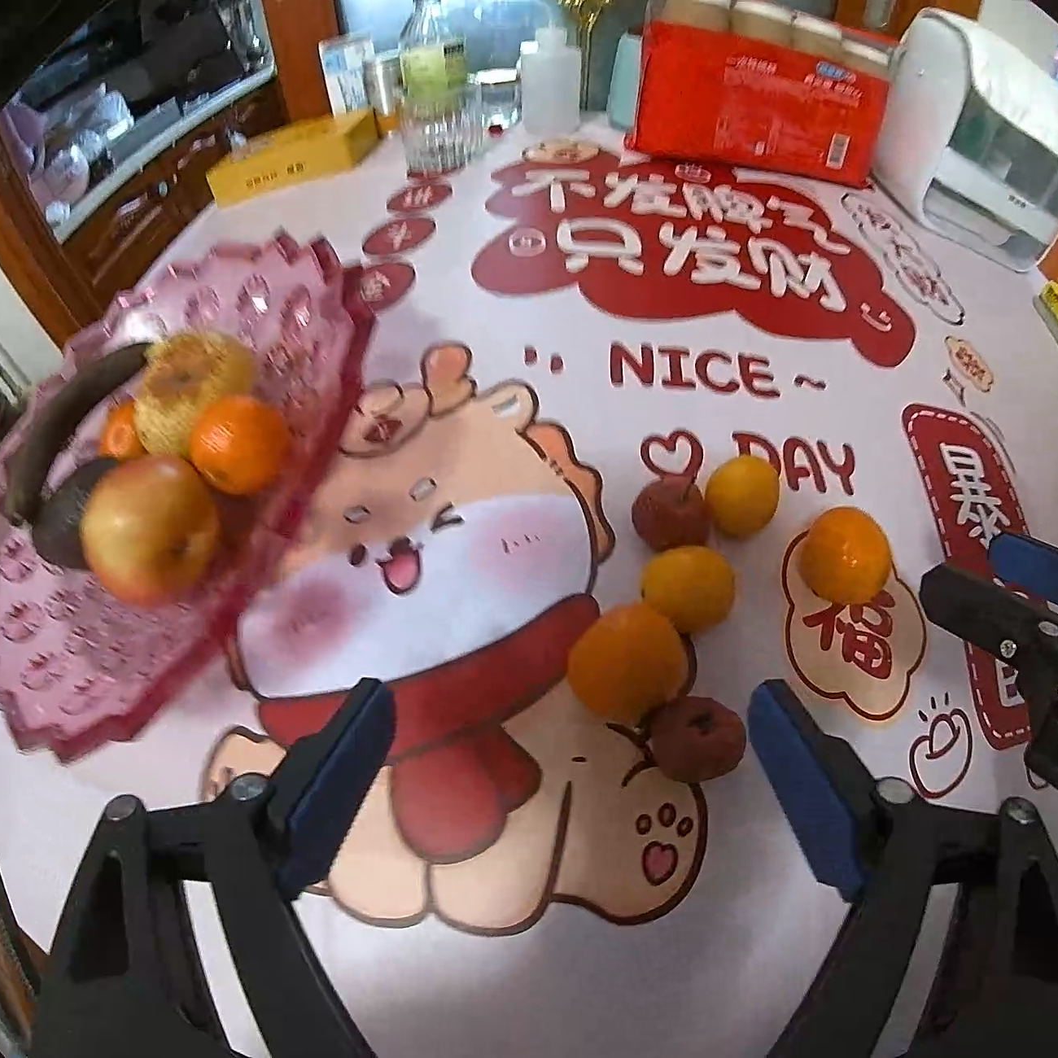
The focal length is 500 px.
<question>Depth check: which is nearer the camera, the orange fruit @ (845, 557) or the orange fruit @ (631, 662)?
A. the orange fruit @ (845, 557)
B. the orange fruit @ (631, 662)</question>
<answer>B. the orange fruit @ (631, 662)</answer>
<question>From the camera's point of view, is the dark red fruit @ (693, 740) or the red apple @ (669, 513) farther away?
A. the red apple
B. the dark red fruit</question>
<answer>A. the red apple</answer>
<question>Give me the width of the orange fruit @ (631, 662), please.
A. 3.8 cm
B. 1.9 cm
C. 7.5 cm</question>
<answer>A. 3.8 cm</answer>
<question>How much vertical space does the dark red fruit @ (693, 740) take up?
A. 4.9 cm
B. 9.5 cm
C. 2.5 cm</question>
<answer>C. 2.5 cm</answer>
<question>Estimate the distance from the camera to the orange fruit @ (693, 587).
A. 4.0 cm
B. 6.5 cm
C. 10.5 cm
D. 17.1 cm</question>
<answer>D. 17.1 cm</answer>
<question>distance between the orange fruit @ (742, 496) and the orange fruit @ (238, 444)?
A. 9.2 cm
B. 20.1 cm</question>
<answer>B. 20.1 cm</answer>
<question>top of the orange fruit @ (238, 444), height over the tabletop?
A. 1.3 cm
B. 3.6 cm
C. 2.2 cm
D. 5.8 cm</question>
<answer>D. 5.8 cm</answer>
